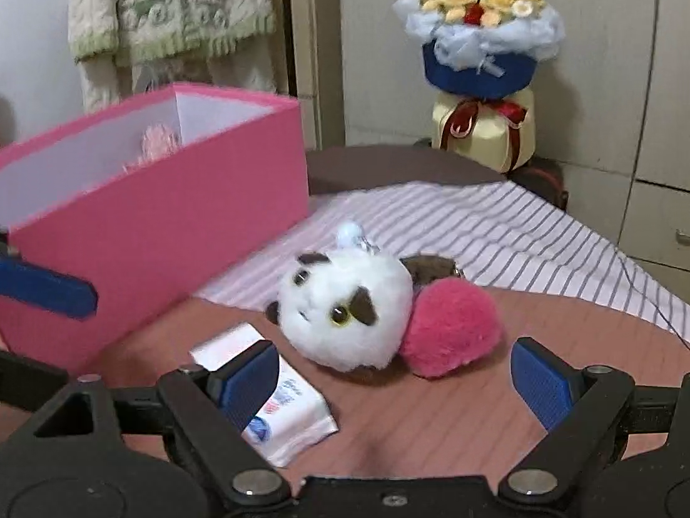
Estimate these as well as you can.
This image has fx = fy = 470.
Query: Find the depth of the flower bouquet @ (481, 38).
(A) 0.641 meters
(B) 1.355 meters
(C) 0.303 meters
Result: A
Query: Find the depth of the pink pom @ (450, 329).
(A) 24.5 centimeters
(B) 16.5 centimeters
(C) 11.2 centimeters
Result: A
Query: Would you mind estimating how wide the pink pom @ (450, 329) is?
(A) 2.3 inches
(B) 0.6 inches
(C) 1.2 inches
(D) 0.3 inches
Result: A
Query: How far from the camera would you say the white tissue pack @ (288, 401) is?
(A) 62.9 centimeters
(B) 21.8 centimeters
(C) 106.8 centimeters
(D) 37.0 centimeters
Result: B
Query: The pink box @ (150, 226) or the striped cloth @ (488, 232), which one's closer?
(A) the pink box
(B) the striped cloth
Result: A
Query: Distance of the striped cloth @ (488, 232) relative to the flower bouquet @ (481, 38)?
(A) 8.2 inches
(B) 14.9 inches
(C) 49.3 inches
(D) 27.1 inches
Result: B
